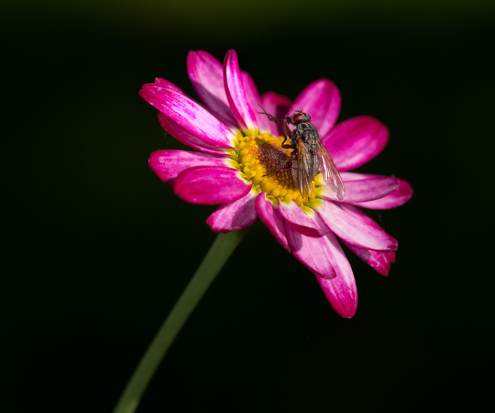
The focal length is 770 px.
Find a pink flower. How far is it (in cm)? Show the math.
Location: (276, 192)
Opposite edges: (155, 79), (393, 258)
Apparent span = √((393 − 155)² + (258 − 79)²) = 298 px
Real span ≈ 2.8 cm
Distance from the camera = focal length × real span ÷ apparent span = 770 × 2.8 ÷ 298 = 7.2 cm
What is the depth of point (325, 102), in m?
0.083
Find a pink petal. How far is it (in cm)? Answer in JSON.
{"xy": [188, 115], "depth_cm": 6.8}
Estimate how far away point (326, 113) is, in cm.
8.3
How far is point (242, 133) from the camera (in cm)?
7.7
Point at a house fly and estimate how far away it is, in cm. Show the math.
Location: (307, 154)
Opposite edges: (260, 106), (339, 200)
Apparent span = √((339 − 260)² + (200 − 106)²) = 123 px
Real span ≈ 1.2 cm
Distance from the camera = focal length × real span ÷ apparent span = 770 × 1.2 ÷ 123 = 7.5 cm
